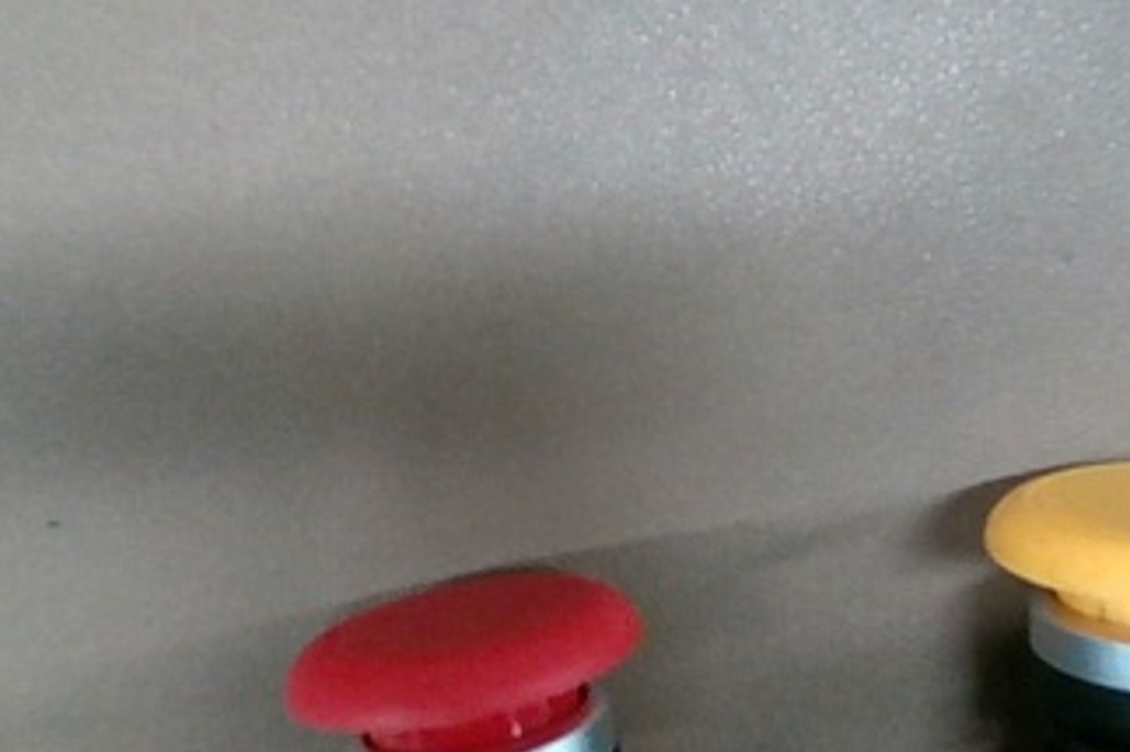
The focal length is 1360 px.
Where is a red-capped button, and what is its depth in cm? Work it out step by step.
Position in the image: (470, 669)
Opposite edges: (309, 725), (637, 615)
Apparent size = sqrt((637 - 309)^2 + (725 - 615)^2) = 346 px
Physical size: about 3.8 cm
Depth = focal length * physical size / apparent size = 1360 * 3.8 / 346 = 14.9 cm
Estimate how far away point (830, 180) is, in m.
0.163
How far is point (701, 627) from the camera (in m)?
0.171
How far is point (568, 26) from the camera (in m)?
0.160
